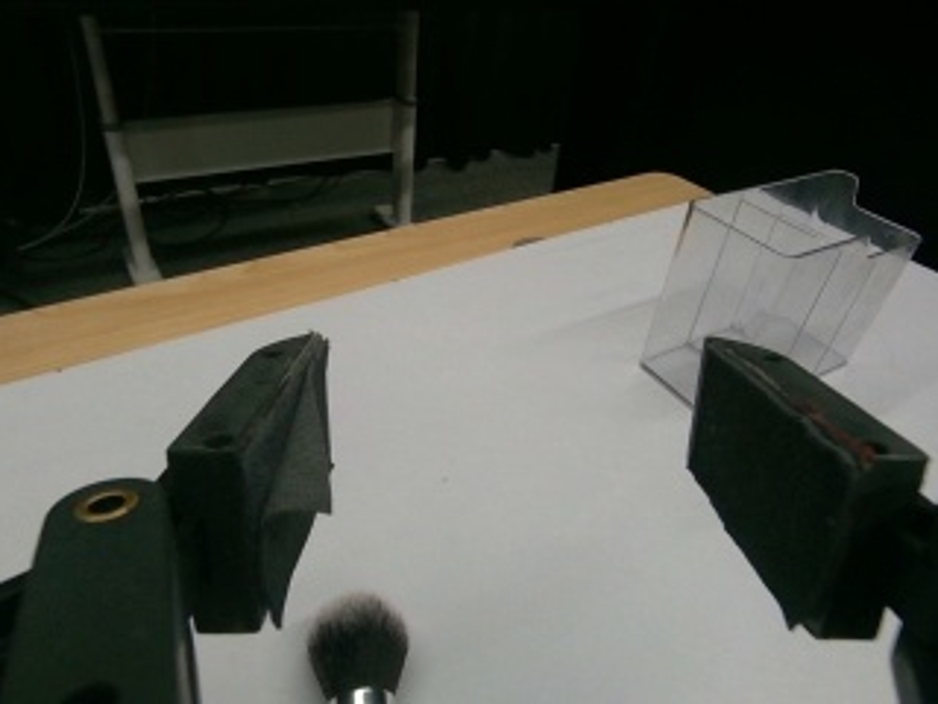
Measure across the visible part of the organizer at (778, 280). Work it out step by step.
True span ~ 13.6 cm
Edges: (658, 309), (913, 252)
Apparent span = sqrt((913 - 658)**2 + (309 - 252)**2) = 261 px
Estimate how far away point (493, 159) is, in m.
2.426
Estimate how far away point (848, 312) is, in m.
0.340
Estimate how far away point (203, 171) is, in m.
1.573
